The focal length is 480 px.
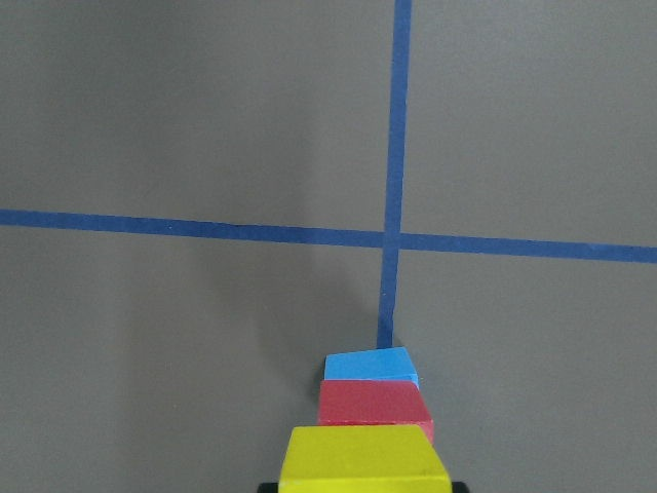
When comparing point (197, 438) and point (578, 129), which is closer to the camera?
point (578, 129)

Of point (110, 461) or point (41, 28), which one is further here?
point (110, 461)

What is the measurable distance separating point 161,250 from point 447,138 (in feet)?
0.618

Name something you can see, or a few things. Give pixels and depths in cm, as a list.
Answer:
- red block (375, 404): 22.4 cm
- blue block (372, 364): 27.6 cm

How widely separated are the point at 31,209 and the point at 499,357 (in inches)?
12.10

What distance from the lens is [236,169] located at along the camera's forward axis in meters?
0.292

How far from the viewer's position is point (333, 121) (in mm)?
288

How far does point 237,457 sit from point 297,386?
62mm

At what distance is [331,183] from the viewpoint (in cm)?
29.2

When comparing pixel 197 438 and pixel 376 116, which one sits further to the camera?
pixel 197 438

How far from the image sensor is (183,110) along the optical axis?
289mm

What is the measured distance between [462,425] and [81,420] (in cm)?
24.5

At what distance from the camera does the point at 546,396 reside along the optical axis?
0.989 ft

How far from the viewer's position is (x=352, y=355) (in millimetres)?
293

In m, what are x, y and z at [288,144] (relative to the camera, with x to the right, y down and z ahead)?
(-0.024, -0.063, 0.290)

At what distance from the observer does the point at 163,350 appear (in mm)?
303

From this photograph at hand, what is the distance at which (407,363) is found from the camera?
0.271 m

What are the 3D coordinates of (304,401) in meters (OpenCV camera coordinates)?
(-0.015, 0.097, 0.304)
